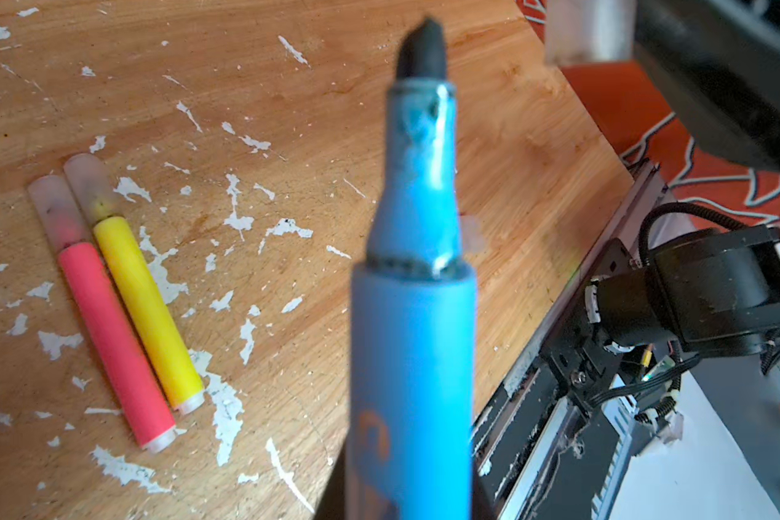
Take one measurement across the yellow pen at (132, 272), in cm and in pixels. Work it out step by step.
Actual span ≈ 13.6 cm
Edge pixels: (78, 154), (194, 409)
Span in pixels = √((194 - 78)² + (409 - 154)²) = 280 px
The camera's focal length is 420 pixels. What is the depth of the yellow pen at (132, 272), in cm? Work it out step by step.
Depth = focal length · actual span / span in pixels = 420 · 13.6 / 280 = 20.4 cm
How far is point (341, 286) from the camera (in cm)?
27.7
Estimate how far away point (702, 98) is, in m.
0.092
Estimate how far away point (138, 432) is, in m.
0.187
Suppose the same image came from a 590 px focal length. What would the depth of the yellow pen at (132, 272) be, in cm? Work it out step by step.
Depth = focal length · actual span / span in pixels = 590 · 13.6 / 280 = 28.7 cm
